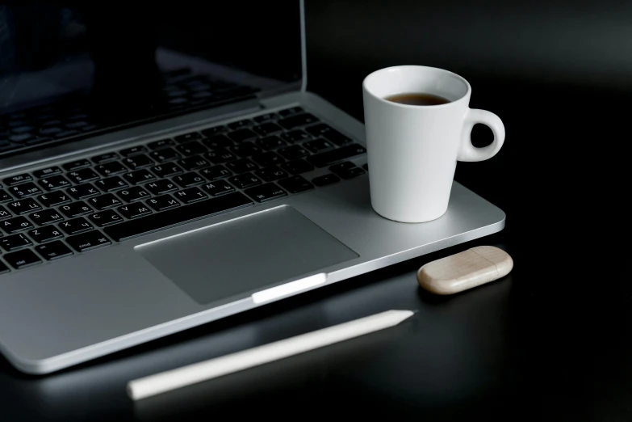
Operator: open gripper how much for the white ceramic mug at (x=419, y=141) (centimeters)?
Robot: ~7.7 cm
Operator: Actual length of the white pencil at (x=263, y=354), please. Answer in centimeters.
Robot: ~15.6 cm
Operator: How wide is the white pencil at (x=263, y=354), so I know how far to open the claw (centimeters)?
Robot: ~0.8 cm
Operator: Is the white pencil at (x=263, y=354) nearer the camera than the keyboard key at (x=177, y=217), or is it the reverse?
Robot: The white pencil
